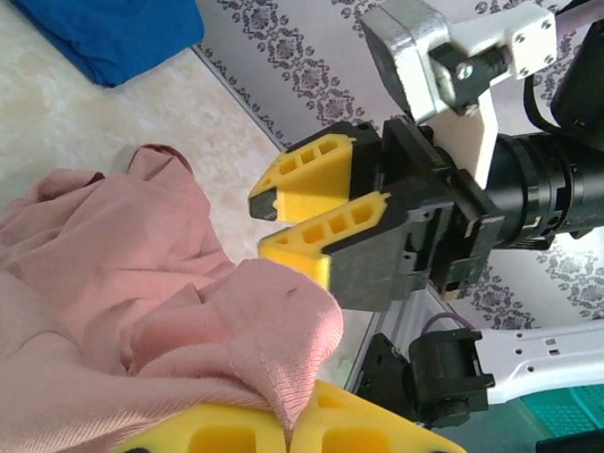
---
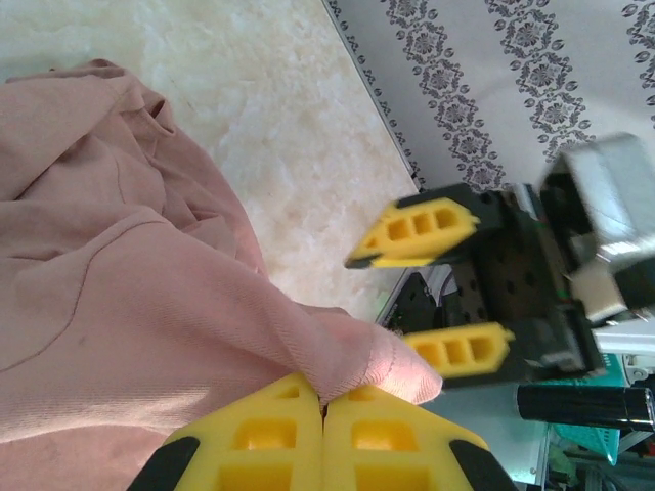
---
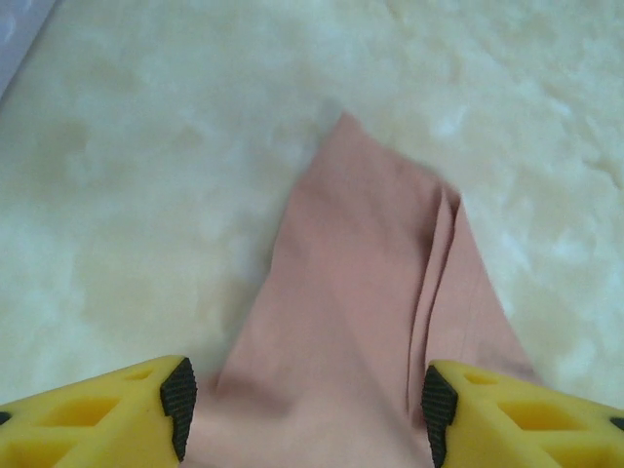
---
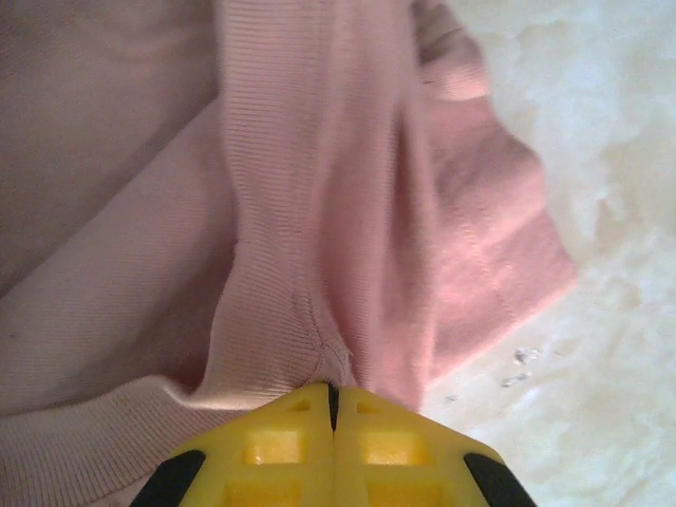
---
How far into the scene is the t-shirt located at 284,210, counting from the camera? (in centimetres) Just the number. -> 10.1
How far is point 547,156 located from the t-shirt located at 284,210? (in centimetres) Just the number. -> 9.4
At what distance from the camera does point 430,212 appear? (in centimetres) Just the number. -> 10.7
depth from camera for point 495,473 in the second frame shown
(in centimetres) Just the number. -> 5.6
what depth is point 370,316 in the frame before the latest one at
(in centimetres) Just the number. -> 17.6
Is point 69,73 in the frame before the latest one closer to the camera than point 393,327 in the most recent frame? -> no
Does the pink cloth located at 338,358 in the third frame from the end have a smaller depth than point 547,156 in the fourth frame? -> yes
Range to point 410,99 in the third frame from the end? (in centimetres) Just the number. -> 67.3
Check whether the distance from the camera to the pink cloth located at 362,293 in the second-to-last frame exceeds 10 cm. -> yes
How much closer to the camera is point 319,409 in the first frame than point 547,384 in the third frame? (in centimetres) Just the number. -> 11.2
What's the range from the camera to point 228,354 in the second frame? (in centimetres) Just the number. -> 10.3
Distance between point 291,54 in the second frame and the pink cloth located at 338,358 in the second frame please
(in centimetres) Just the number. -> 48.6
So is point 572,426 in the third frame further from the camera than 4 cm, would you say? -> yes
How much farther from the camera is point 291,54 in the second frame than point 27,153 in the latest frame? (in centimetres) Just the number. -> 38.2
